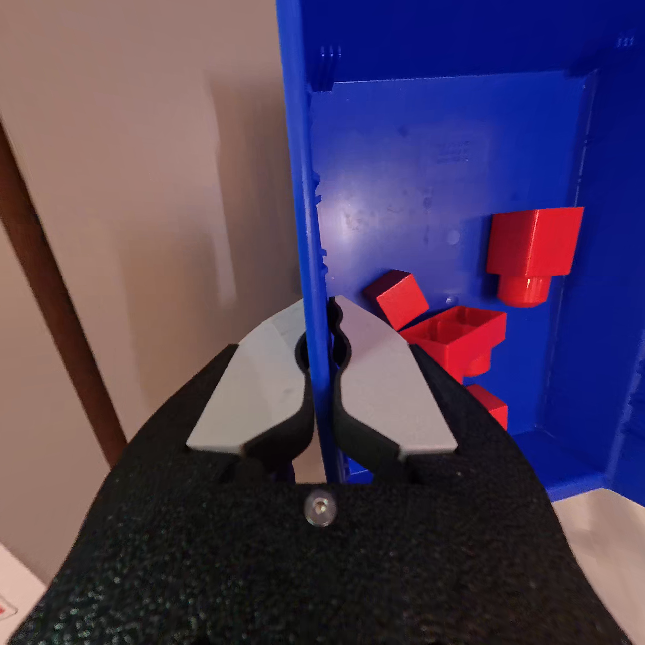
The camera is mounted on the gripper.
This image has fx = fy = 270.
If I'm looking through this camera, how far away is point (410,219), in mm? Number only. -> 167
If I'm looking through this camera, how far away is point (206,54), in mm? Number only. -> 137
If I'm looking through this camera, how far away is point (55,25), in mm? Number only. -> 117
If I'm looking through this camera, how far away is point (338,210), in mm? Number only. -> 158
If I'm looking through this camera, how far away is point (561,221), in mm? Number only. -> 148
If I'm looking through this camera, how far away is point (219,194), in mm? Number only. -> 160
